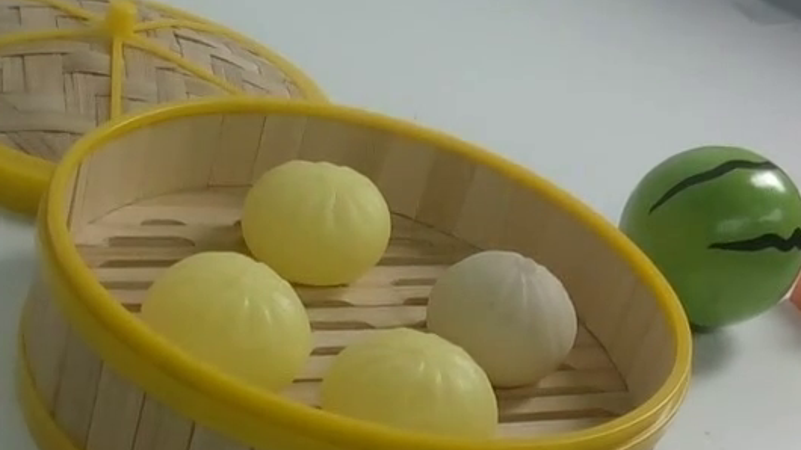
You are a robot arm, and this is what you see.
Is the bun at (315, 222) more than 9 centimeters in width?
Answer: No.
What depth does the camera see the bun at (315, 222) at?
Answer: 48.3 centimeters.
